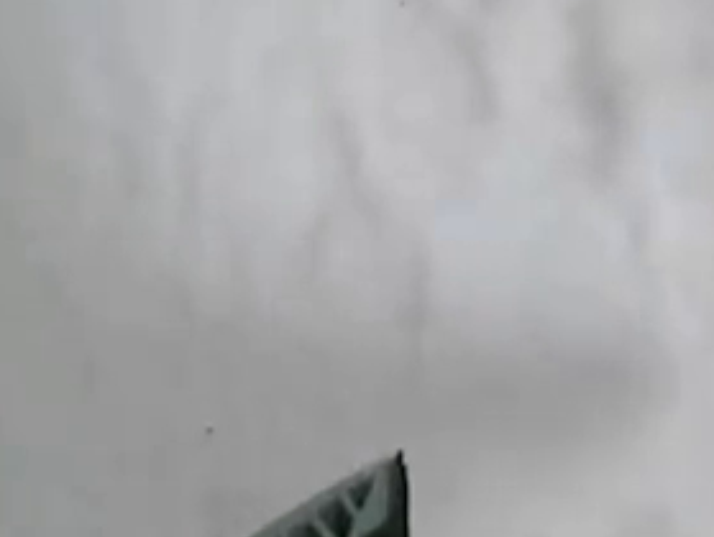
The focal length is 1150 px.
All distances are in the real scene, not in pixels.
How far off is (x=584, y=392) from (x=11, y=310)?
85mm

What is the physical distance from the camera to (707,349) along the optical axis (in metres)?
0.151

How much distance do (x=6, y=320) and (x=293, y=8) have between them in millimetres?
63

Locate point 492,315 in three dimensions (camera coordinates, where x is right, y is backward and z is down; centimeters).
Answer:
(1.9, -15.8, 0.7)

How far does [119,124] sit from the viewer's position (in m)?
0.173

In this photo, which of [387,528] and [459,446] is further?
[459,446]

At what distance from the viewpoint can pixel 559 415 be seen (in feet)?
0.512

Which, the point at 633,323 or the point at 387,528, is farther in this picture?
the point at 633,323

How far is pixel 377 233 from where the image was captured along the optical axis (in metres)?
0.163

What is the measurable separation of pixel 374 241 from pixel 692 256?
0.044m

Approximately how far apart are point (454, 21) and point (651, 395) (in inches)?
2.30

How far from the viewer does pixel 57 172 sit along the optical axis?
0.176 metres

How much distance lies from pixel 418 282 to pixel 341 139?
0.076 ft

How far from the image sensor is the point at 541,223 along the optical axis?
157 mm

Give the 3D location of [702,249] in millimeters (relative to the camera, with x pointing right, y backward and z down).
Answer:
(46, -151, -3)

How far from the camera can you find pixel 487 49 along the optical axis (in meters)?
0.159

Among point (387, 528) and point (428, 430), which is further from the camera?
point (428, 430)

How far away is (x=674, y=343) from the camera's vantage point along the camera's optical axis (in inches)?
5.99

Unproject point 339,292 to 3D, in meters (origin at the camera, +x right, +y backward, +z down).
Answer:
(-0.002, -0.164, 0.003)

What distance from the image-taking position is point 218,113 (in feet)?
0.555

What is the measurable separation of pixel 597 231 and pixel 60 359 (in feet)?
0.264
